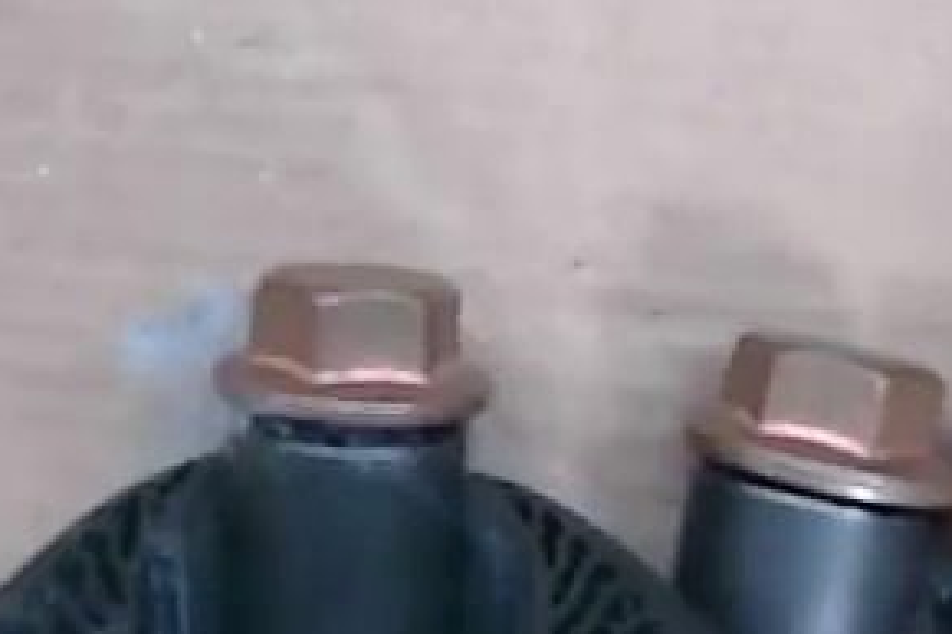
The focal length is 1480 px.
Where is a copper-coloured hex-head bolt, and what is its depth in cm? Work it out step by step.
Location: (352, 343)
Edge pixels: (247, 344), (461, 344)
Size in pixels = 461 - 247 = 214 px
Real size ≈ 1.6 cm
Distance = focal length × real size / size in pixels = 1480 × 1.6 / 214 = 11.1 cm
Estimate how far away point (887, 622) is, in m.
0.106
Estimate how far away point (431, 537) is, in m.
0.111
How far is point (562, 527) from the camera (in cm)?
11.4
